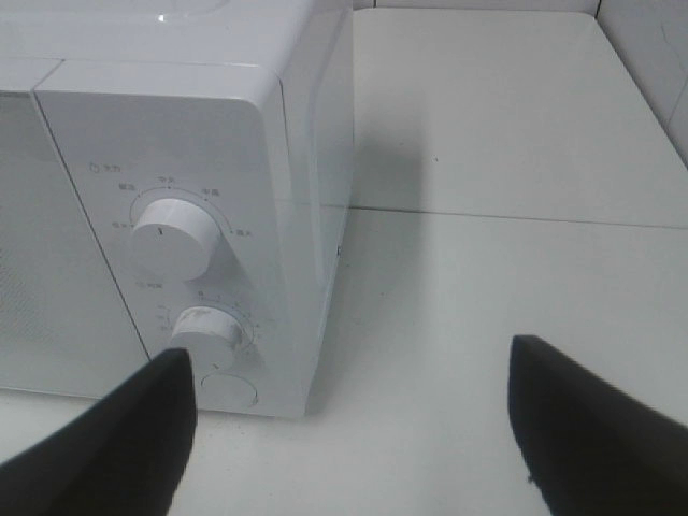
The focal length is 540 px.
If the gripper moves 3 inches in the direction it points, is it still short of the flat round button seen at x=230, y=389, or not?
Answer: yes
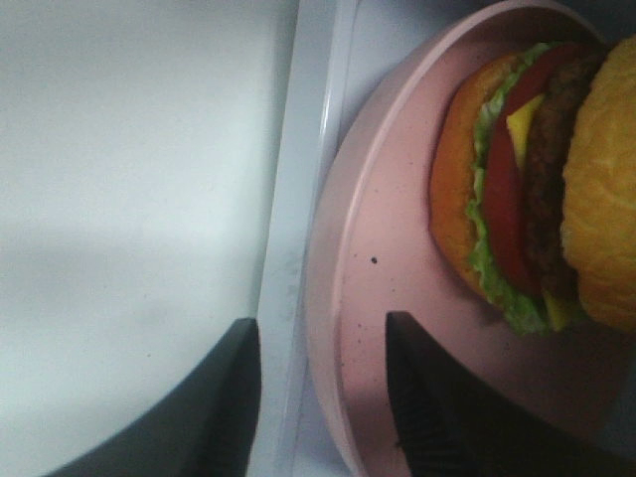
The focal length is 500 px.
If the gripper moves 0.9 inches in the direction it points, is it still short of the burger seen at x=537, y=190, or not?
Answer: yes
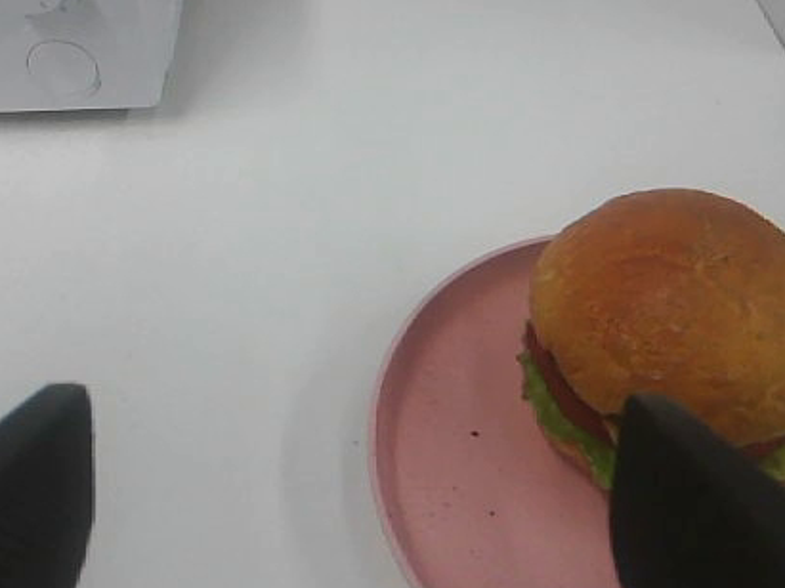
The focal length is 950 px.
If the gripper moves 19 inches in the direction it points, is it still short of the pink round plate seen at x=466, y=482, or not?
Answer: no
